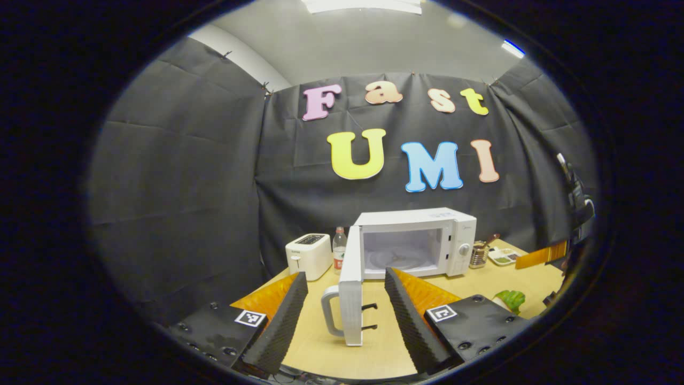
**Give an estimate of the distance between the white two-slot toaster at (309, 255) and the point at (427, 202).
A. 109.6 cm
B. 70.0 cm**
B

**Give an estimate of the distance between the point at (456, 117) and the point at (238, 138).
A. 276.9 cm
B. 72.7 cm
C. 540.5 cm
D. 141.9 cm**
D

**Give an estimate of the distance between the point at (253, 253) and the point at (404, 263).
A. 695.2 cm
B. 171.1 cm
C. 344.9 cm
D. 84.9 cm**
D

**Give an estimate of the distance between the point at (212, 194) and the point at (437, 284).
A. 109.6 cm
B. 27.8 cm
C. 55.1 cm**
A

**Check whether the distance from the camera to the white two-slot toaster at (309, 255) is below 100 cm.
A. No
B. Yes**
B

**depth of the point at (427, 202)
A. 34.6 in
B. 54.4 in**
A

